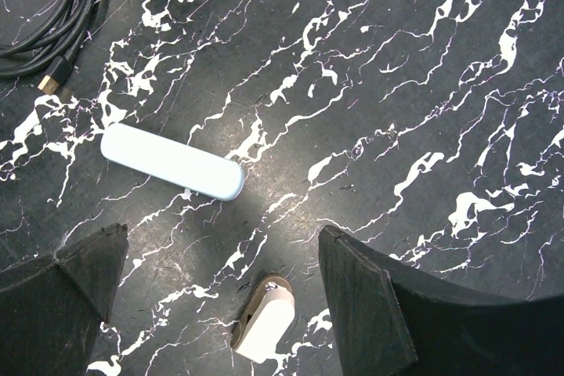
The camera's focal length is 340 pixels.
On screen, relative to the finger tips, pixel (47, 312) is lower.
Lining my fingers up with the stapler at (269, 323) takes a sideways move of 0.030 metres right.
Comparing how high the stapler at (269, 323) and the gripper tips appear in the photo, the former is lower.
